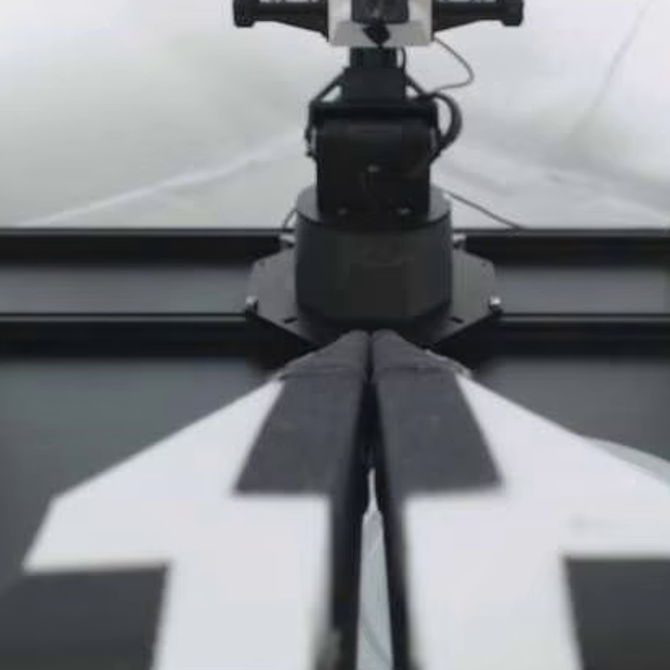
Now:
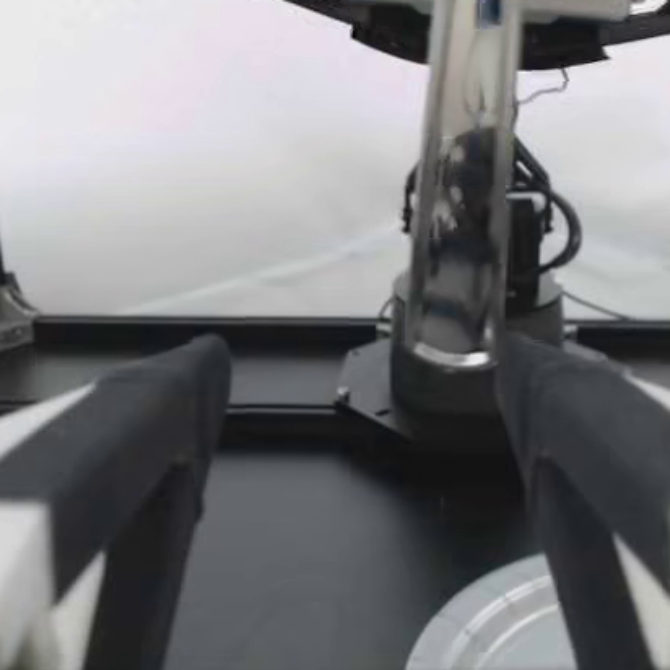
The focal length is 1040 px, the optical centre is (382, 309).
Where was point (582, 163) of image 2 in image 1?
[472, 79]
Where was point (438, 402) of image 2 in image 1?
[339, 310]
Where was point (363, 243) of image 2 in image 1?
[265, 153]
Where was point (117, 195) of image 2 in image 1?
[23, 109]
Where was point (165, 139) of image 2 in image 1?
[69, 53]
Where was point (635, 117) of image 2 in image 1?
[520, 36]
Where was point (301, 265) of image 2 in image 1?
[206, 176]
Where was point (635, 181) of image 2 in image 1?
[519, 96]
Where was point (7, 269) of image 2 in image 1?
out of view
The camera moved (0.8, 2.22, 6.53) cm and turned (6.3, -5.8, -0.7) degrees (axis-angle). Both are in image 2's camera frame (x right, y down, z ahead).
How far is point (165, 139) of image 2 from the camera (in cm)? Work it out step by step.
In image 1: (69, 53)
Lens distortion: small
Corrected for the turn = (69, 53) rotated by (-6.3, 5.8, 0.7) degrees = (188, 173)
Disparity in y = 173 - 139 = 34 px
Pixels from centre = 173 - 309 = -136 px
Depth = (focal length × move down - pixels from centre × move ahead) / disparity = (1040 × 2.22 - (-136) × 6.53) / 34 = (2308.8 - (-888.08)) / 34 = 3196.88 / 34 = 94.0 cm
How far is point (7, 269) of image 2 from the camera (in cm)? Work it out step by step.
In image 1: out of view, so can't triangulate
Depth ≈ 94.2 cm
